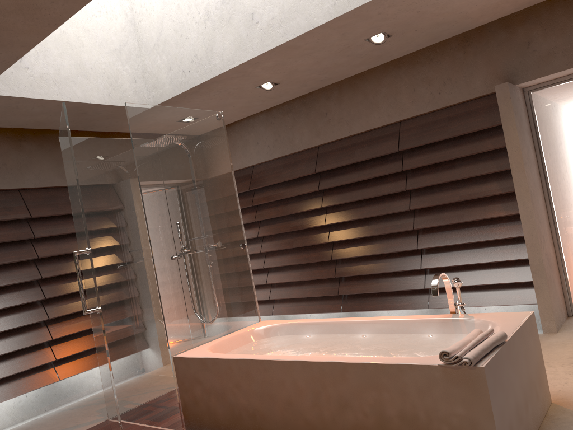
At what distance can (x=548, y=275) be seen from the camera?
3.94 metres

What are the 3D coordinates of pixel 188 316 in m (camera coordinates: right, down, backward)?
(-0.67, 0.70, -3.41)

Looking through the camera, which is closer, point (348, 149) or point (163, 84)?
point (163, 84)

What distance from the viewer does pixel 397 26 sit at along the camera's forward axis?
3.65 meters

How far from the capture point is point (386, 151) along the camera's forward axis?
15.7 feet

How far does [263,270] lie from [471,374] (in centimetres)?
413

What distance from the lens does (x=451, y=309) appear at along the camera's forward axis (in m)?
3.02

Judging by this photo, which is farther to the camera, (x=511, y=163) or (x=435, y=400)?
(x=511, y=163)

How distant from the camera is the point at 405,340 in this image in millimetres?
2911

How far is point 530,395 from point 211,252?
87.4 inches

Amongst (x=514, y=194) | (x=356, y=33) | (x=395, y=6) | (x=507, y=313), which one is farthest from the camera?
(x=514, y=194)

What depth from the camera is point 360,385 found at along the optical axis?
236 centimetres

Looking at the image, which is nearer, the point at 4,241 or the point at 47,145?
the point at 4,241

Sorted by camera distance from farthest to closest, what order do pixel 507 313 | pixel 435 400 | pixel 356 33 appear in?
pixel 356 33, pixel 507 313, pixel 435 400

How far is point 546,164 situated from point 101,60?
12.9 feet

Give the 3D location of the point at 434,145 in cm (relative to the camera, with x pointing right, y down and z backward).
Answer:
(137, -64, -458)

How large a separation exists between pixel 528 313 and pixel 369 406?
1.04 meters

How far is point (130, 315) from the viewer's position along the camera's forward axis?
4.05 metres

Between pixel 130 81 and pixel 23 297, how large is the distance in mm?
2152

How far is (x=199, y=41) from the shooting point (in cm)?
410

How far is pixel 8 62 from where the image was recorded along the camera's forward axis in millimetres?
3045

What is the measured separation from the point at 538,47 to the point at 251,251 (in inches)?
143

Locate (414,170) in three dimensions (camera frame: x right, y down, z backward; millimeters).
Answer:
(1222, -423, -4721)
